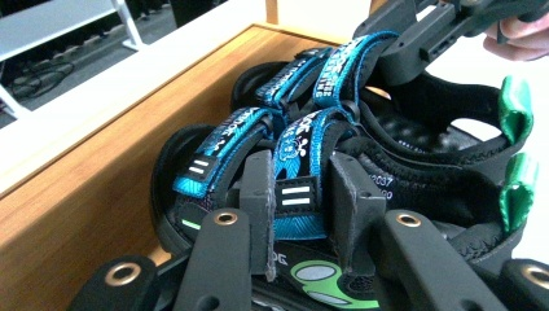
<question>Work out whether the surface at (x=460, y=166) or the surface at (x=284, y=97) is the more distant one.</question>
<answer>The surface at (x=284, y=97) lies farther out.</answer>
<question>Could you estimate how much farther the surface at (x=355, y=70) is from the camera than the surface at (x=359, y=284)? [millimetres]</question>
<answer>Around 42 millimetres deeper.</answer>
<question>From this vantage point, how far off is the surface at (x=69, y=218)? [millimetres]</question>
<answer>201 millimetres or so.</answer>
